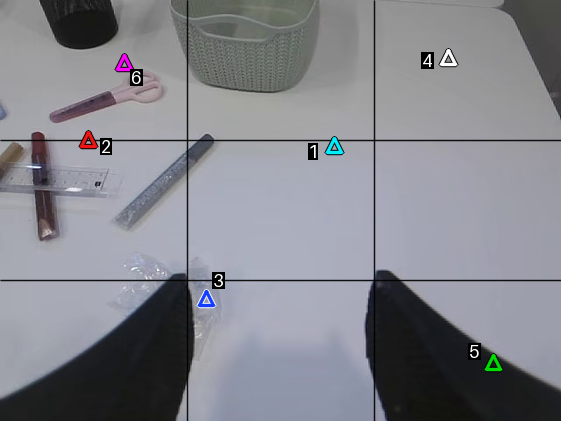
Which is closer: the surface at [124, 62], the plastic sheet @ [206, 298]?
The plastic sheet @ [206, 298].
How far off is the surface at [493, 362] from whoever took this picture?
About 0.076m.
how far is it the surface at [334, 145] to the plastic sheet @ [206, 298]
About 0.208m.
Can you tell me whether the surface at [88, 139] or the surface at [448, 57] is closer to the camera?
The surface at [88, 139].
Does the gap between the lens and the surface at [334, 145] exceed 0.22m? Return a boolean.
True
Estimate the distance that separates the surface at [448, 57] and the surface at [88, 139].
About 0.439m.
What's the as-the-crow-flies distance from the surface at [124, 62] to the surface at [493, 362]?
About 0.541m.
